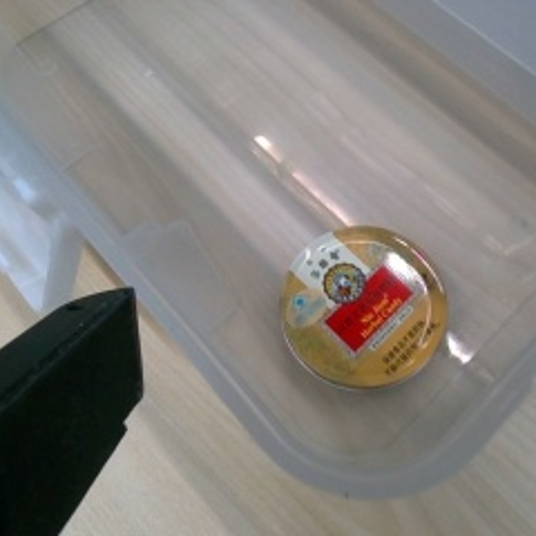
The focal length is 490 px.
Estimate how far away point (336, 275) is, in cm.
20.9
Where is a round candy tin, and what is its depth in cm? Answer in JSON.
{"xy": [362, 304], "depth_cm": 20.5}
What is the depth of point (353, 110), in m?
0.27
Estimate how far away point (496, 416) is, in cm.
21.2
